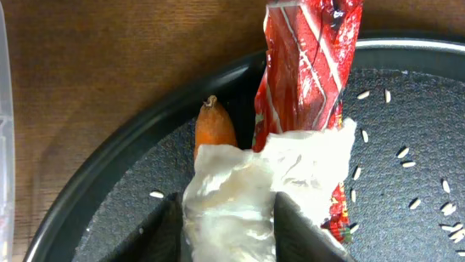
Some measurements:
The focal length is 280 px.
How much more forward travel do the fingers need to be level with the round black tray at (x=460, y=59)? In m, please.
0.053
In image space from the wrist cam, does the gripper go up or down toward the round black tray at (x=460, y=59)?
up
I need to line up with the round black tray at (x=460, y=59). How far sideways? In m, please. Positive means right.
+0.107
